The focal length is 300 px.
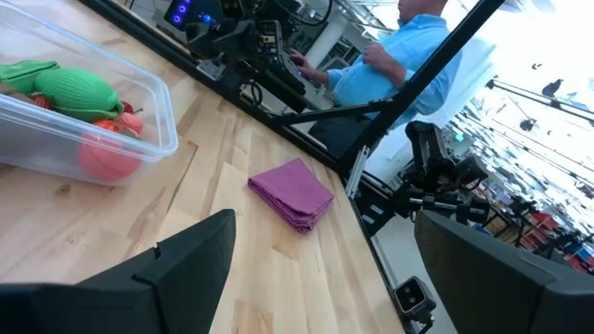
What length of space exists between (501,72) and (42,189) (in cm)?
457.4

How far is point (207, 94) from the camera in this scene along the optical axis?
63.6 cm

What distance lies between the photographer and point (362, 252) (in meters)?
0.572

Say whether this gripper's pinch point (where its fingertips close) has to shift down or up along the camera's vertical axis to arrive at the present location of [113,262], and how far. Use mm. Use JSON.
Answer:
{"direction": "down", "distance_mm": 58}

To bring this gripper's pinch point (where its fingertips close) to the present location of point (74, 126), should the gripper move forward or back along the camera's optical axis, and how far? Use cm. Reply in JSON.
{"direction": "forward", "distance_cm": 13.1}

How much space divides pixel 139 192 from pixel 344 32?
385.7 centimetres

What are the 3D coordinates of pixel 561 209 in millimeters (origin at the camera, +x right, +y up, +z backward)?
(2769, -414, -3135)

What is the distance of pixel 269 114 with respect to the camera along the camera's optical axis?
0.798 meters

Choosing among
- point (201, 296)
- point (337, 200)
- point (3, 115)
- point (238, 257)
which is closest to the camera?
point (201, 296)

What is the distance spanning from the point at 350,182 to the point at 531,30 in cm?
392.1

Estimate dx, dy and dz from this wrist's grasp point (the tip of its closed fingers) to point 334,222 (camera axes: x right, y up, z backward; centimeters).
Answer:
(5.8, -8.3, -47.7)

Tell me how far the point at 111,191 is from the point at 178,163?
11.2cm

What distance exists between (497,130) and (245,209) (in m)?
4.339

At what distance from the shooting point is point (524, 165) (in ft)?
11.688

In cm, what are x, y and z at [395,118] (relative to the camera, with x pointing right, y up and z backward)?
(24.9, 13.4, -77.6)

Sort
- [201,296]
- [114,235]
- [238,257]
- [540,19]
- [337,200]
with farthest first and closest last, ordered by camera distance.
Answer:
1. [540,19]
2. [337,200]
3. [238,257]
4. [114,235]
5. [201,296]

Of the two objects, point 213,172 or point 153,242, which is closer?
point 153,242

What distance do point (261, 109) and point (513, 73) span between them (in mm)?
4116

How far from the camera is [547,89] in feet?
11.561

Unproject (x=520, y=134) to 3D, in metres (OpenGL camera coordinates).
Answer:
(2.711, 0.430, -3.654)

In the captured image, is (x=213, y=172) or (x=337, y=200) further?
(x=337, y=200)

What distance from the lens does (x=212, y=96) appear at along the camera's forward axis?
0.643 m

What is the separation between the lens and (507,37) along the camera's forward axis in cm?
349.1

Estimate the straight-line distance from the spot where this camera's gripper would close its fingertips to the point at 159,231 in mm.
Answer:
249

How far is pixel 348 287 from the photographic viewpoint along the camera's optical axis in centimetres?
45.0

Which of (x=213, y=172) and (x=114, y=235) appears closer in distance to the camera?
(x=114, y=235)

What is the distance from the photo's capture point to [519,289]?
63 mm
